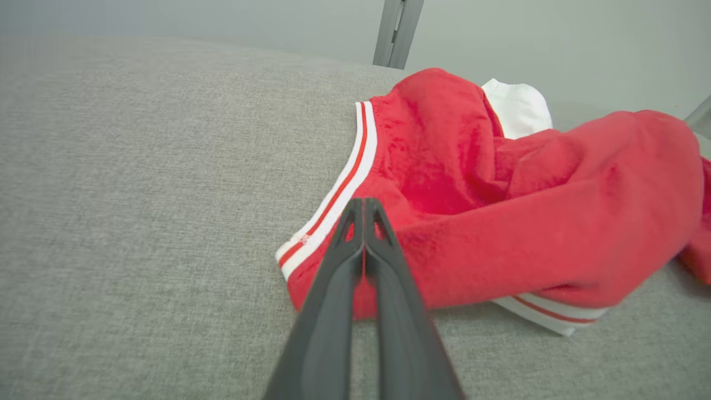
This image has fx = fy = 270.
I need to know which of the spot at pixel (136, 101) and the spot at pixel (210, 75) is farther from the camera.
The spot at pixel (210, 75)
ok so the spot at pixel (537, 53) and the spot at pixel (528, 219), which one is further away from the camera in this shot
The spot at pixel (537, 53)
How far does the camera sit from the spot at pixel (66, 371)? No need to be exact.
Roughly 4 inches
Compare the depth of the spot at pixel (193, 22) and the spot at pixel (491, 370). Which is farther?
The spot at pixel (193, 22)
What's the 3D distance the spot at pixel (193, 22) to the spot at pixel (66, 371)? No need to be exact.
Roughly 25 inches
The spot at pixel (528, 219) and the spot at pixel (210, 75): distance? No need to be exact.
Roughly 10 inches
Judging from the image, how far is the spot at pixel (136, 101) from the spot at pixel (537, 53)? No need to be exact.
Roughly 30 inches
